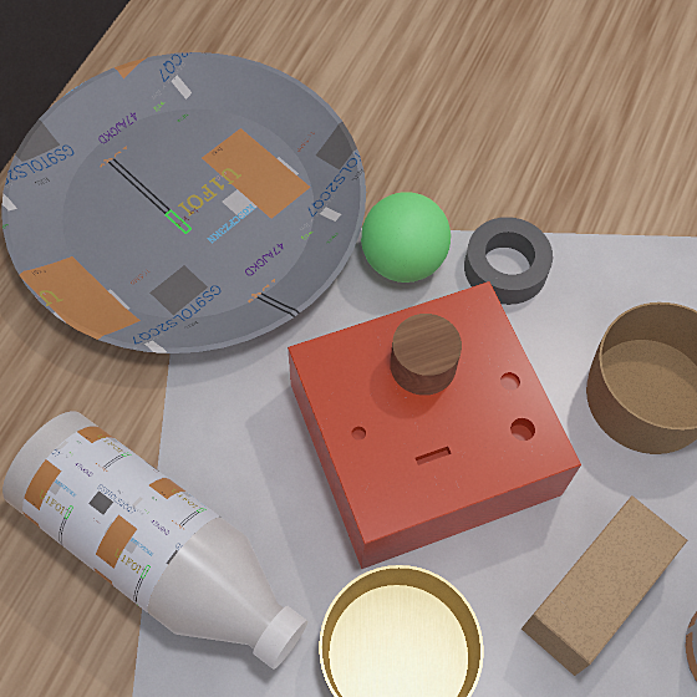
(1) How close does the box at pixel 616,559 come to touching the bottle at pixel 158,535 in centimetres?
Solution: around 11.7 cm
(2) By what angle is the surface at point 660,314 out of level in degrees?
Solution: around 89 degrees
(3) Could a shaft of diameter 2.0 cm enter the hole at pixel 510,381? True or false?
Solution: false
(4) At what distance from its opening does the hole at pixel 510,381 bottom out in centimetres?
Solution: around 0.4 cm
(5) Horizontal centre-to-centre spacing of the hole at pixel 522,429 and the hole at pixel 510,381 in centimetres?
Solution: around 2.9 cm
